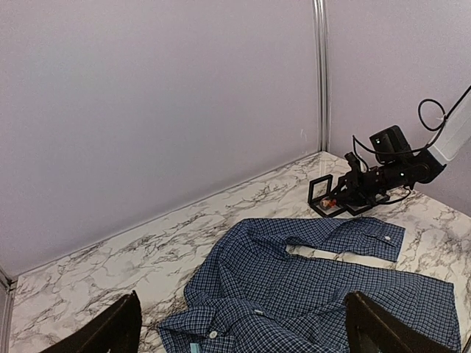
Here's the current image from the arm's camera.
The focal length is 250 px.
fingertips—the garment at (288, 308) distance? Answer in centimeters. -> 33.1 cm.
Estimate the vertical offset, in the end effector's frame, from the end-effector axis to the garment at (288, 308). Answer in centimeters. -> 26.1 cm down.
